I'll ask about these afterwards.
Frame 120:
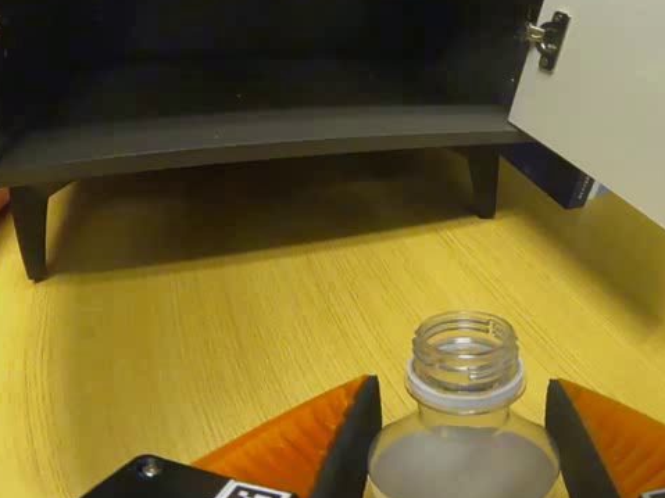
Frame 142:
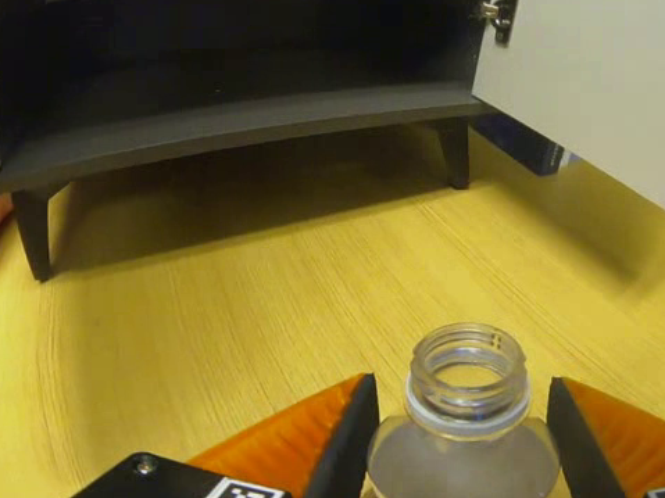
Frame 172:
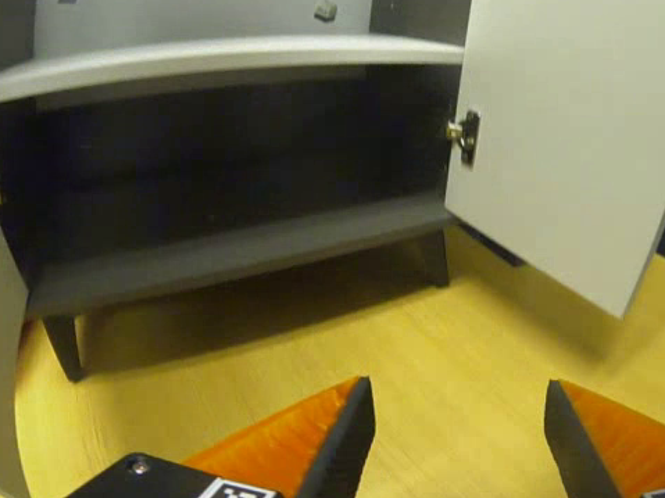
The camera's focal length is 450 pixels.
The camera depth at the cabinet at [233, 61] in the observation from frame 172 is 28.6 cm.
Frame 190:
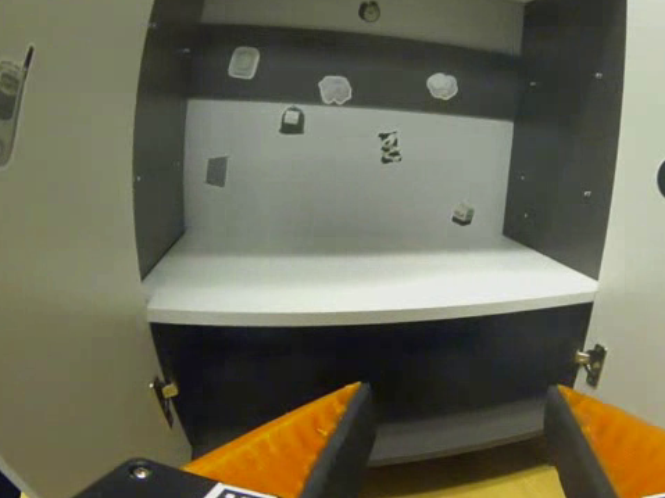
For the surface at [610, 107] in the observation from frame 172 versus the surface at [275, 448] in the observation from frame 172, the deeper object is the surface at [610, 107] in the observation from frame 172.
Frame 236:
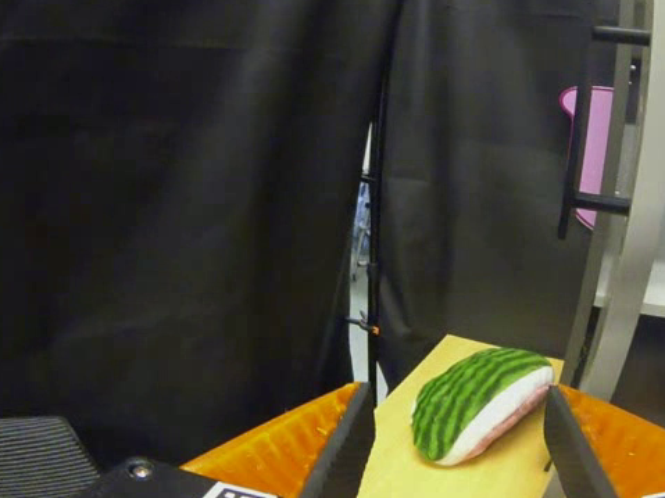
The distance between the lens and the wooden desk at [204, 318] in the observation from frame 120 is 30.1 cm.
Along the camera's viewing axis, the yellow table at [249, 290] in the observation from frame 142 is 32.8 cm out.
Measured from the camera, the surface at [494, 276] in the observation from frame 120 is 33.8 cm away.
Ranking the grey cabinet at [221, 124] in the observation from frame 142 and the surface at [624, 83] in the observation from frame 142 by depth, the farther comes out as the grey cabinet at [221, 124] in the observation from frame 142.
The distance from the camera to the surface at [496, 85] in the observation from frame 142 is 32.4 cm.
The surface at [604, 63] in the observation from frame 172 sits 21.9 cm from the camera.
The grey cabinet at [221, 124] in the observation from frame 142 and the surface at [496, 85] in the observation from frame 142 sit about 22.4 cm from each other.
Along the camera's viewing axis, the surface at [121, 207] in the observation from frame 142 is 41.6 cm out.
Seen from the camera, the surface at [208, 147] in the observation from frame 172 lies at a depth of 55.4 cm.
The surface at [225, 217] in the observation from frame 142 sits 40.0 cm from the camera.
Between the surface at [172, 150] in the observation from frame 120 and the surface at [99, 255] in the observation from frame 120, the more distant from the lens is the surface at [99, 255] in the observation from frame 120.
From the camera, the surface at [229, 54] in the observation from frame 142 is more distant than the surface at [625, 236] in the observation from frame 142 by 11.7 cm.
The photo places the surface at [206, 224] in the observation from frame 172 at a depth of 41.5 cm.
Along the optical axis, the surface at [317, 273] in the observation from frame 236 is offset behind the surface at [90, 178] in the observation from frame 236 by 30.9 cm.
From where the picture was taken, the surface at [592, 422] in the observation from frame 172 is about 10.5 cm away.
